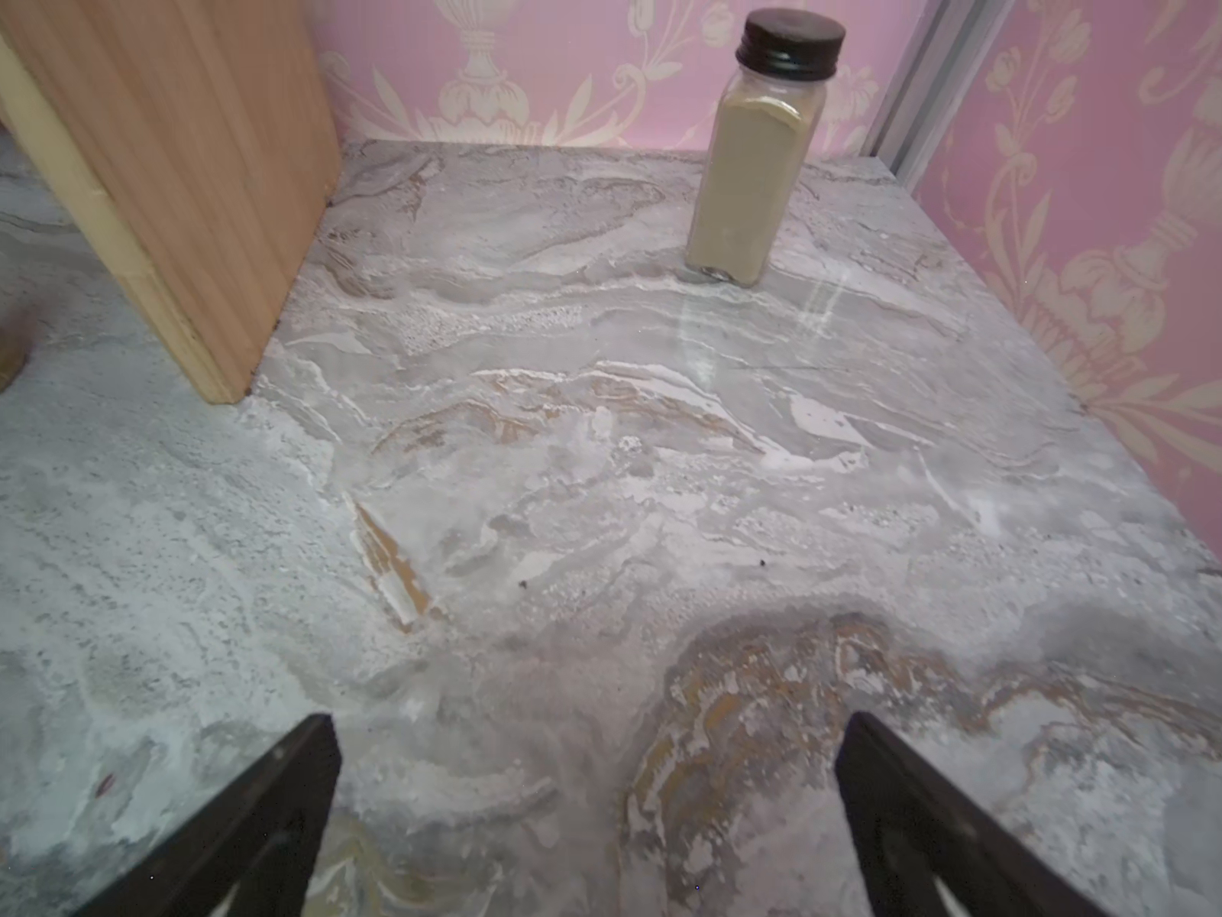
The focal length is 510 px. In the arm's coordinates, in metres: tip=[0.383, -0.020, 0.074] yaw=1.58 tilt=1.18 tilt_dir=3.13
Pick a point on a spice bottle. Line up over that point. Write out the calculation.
Spice bottle: pixel (751, 158)
Going straight down, the gripper lands at: (572, 805)
Gap right in the image ≈ 0.076 m
Gap up in the image ≈ 0.226 m
Image right, in the arm's axes = (cos(yaw), sin(yaw)) = (cos(1.58), sin(1.58)) = (-0.009, 1.000)
Image up, in the arm's axes = (-sin(yaw), cos(yaw)) = (-1.000, -0.009)
Move = gap right · image right + gap up · image up = 0.076 · (-0.009, 1.000) + 0.226 · (-1.000, -0.009) = (-0.227, 0.074) m
Target = tip + move = (0.383, -0.020) + (-0.227, 0.074) = (0.156, 0.054) m
Length of the move = √((-0.227)² + 0.074²) = 0.239 m
Lined up before the move (within 0.02 m)? 0.239 ≥ 0.02, so no
